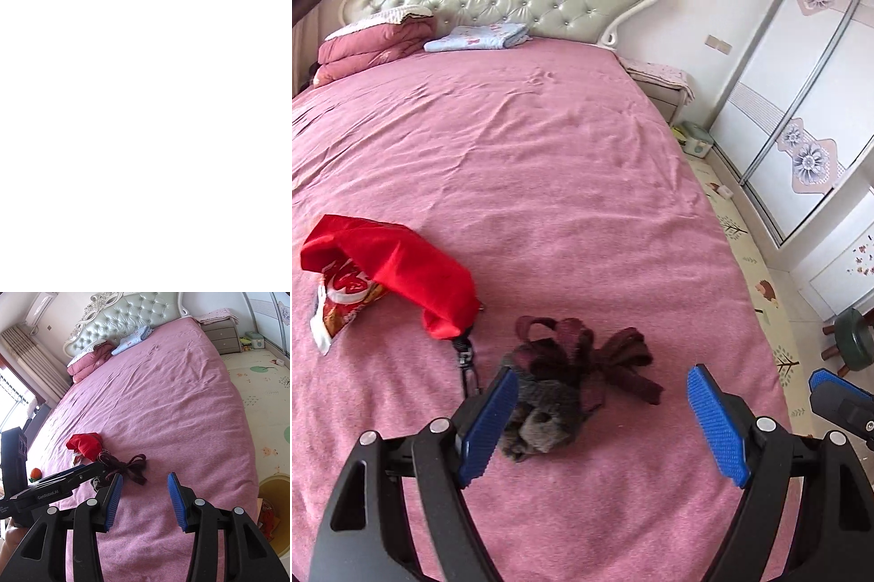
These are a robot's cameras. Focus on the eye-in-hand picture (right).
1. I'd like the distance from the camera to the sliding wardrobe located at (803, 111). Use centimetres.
~86.4 centimetres
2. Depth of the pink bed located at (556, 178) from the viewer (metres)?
~0.309 metres
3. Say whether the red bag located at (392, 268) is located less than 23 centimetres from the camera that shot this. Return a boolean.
True
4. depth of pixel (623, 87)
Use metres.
~0.649 metres
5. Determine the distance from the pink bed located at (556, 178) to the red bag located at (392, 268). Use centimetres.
~22.6 centimetres
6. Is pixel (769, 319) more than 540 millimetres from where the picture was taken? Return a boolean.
True
